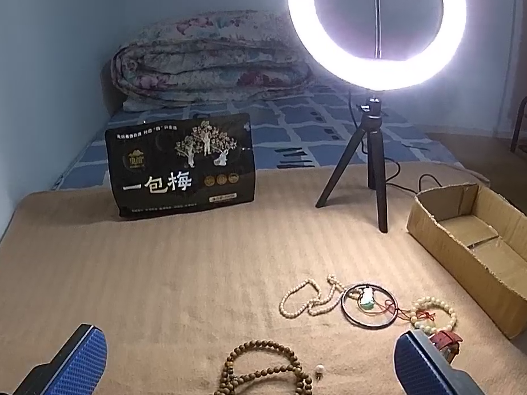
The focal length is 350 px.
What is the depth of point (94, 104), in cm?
102.5
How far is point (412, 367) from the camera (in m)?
0.095
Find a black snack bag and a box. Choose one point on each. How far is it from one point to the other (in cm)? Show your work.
Black snack bag: at (199, 162), depth ≈ 55.3 cm
Box: at (510, 265), depth ≈ 42.3 cm
Gap across the image ≈ 50.1 cm
Depth gap = 55.3 - 42.3 = 13.0 cm
Straight-line distance = √(gap across the image² + depth gap²) = √(50.1² + 13.0²) = 51.8 cm
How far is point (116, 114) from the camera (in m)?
1.190
